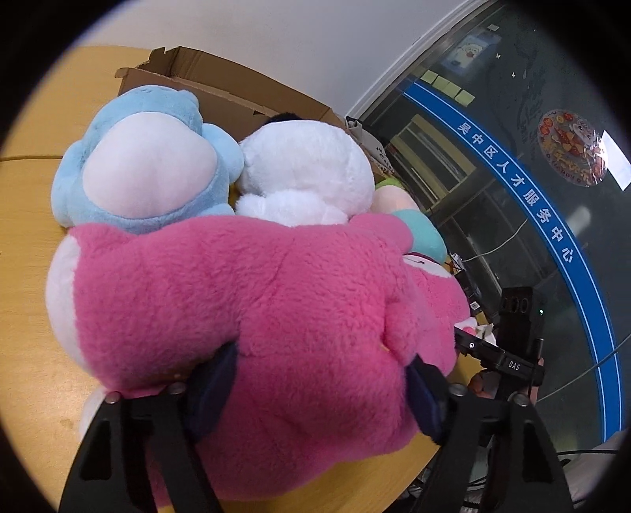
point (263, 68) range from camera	67.8 cm
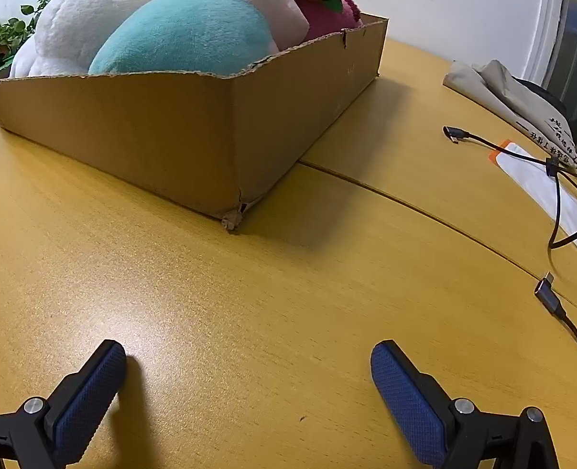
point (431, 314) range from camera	12.9 cm
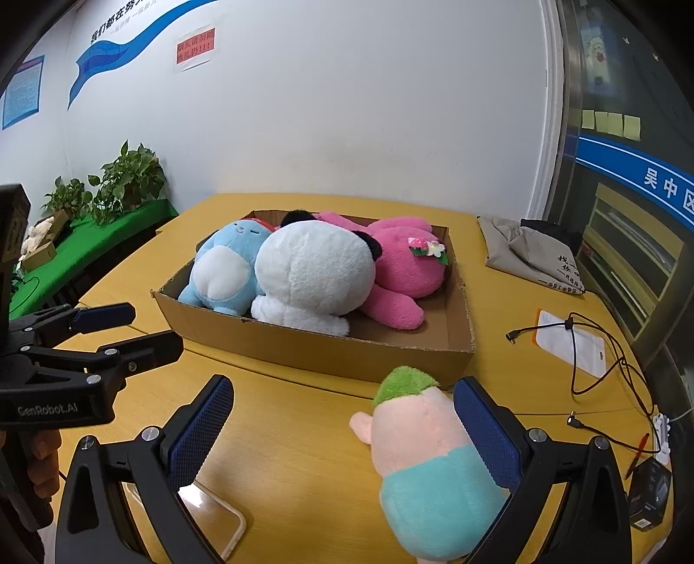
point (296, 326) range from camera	31.8 cm
